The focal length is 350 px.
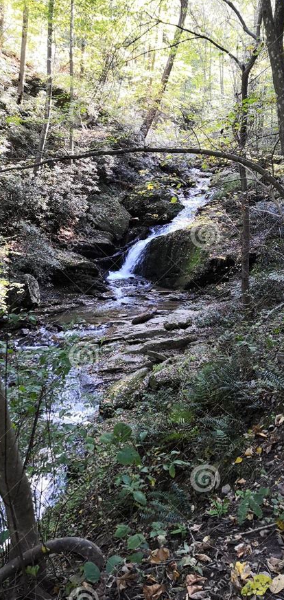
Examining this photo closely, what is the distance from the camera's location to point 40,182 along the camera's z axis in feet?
37.4

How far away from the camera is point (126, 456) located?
2.15 meters

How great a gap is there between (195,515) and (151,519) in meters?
0.38

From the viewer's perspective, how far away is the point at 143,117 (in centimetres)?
1067

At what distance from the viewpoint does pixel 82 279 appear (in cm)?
1262

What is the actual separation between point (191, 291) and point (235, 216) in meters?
3.05

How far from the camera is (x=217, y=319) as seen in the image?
7.51 m

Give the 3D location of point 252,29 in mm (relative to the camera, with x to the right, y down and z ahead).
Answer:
(2368, -5806, 7594)

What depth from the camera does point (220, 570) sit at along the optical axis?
7.21 ft

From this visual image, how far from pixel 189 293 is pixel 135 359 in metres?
5.03

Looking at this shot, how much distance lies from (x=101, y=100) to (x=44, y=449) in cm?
508

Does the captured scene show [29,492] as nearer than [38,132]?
Yes

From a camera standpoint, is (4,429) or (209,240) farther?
(209,240)

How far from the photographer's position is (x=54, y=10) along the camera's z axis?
31.6ft

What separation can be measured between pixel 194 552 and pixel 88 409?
3.61m

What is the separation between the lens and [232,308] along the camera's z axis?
7678mm

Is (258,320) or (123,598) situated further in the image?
(258,320)

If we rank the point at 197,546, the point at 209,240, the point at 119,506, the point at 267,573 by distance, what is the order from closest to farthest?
the point at 267,573, the point at 197,546, the point at 119,506, the point at 209,240

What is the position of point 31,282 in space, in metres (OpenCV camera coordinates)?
(-3.32, -0.53, 10.54)

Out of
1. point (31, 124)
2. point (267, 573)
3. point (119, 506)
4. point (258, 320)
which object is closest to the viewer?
point (267, 573)

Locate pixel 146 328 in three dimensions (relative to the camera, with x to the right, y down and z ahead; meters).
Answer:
(0.11, 0.71, 8.61)

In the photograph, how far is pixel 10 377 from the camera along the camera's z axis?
423cm

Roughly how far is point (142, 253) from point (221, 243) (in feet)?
14.4
